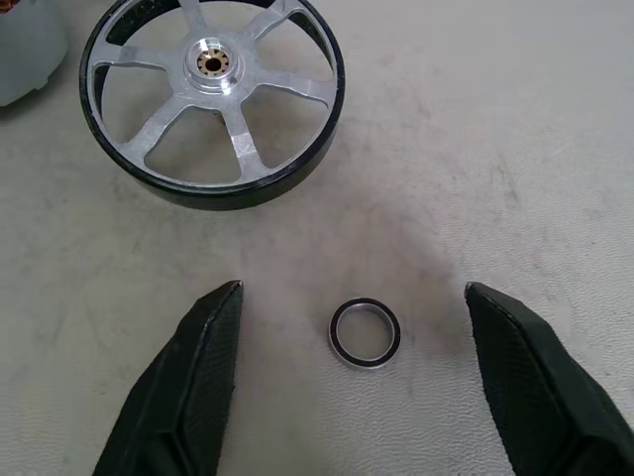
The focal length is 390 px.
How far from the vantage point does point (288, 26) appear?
0.462 ft

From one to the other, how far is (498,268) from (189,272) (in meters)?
0.090

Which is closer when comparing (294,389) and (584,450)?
(584,450)

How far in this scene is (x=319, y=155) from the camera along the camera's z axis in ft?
0.357

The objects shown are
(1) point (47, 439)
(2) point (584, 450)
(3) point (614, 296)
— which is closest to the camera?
(2) point (584, 450)

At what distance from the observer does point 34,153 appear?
0.120 m

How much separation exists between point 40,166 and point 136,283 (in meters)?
0.050

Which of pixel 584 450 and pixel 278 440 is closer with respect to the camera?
pixel 584 450

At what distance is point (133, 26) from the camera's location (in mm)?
109

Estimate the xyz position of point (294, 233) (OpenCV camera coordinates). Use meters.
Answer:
(-0.006, -0.001, 0.116)

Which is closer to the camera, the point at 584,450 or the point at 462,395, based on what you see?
the point at 584,450

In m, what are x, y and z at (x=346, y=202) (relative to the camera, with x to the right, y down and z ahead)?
(0.010, -0.011, 0.121)

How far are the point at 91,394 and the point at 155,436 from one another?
4.8 cm

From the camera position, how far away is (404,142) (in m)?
0.129

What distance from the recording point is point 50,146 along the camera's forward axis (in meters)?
0.121

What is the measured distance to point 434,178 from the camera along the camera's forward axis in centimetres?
12.5

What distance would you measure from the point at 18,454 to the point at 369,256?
0.331 feet

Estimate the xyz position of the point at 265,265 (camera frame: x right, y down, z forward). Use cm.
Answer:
(-1.4, 0.8, 11.2)

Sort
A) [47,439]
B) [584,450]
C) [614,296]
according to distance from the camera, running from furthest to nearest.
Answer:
1. [614,296]
2. [47,439]
3. [584,450]

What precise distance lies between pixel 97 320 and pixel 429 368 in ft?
0.294

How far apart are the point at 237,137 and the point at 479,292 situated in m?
0.073

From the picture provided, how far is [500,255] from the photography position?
0.117 m

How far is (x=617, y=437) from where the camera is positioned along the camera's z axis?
60mm
